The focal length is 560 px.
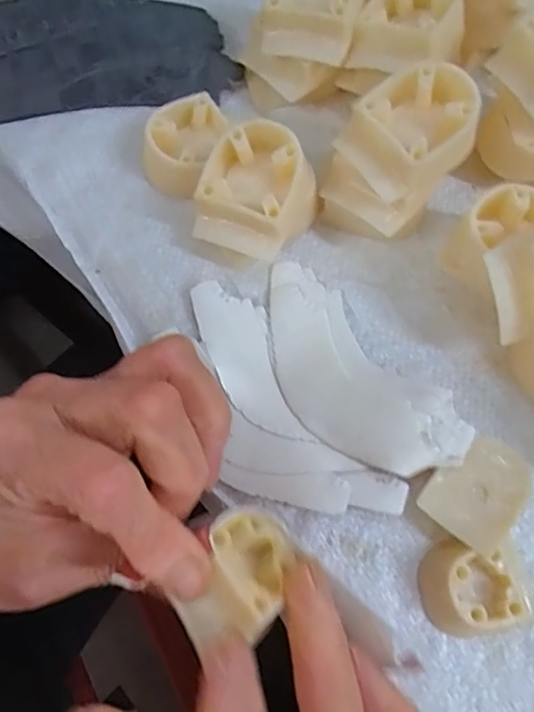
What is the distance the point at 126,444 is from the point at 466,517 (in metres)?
0.155

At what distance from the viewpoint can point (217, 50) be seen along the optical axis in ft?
1.080

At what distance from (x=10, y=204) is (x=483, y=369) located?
0.275 m

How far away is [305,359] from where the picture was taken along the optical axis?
265 millimetres

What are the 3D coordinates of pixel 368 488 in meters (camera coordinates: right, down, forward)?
(0.045, 0.058, 0.243)

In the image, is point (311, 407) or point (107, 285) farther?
point (107, 285)

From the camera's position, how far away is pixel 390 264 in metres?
0.294

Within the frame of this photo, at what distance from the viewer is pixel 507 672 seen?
0.230 m

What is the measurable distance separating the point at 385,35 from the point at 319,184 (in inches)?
3.32

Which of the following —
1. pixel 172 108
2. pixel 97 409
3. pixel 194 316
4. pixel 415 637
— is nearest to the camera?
pixel 97 409

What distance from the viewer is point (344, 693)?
0.144 meters

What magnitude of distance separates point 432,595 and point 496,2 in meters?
0.305

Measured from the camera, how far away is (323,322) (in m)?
0.271

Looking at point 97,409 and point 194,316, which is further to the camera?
point 194,316

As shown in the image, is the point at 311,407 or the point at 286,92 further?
the point at 286,92

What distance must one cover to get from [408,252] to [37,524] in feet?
0.727

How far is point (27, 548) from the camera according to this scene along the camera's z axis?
164mm

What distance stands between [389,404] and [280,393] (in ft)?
0.166

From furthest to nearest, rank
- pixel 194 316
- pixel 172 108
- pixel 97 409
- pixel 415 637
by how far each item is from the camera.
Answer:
1. pixel 172 108
2. pixel 194 316
3. pixel 415 637
4. pixel 97 409

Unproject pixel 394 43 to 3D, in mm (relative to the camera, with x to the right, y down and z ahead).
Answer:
(65, -160, 284)

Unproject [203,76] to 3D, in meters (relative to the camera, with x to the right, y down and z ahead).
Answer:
(-0.037, -0.162, 0.322)

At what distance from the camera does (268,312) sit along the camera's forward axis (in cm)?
27.7

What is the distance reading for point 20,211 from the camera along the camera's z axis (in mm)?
317
